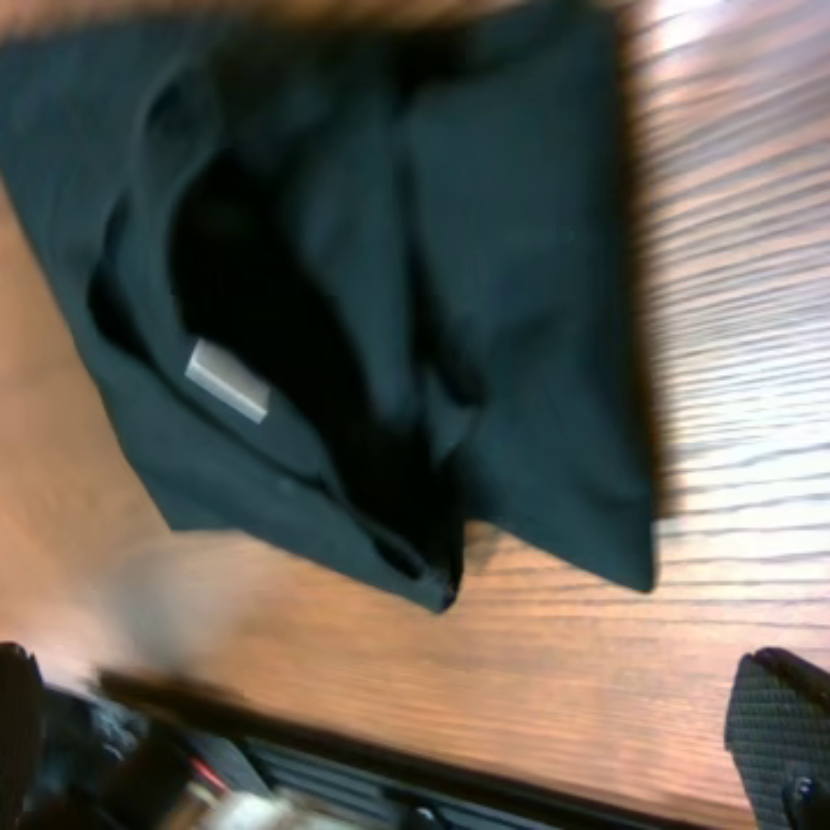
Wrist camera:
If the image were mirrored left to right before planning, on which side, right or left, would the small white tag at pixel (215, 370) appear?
Right
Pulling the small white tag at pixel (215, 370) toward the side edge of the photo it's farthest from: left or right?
Right
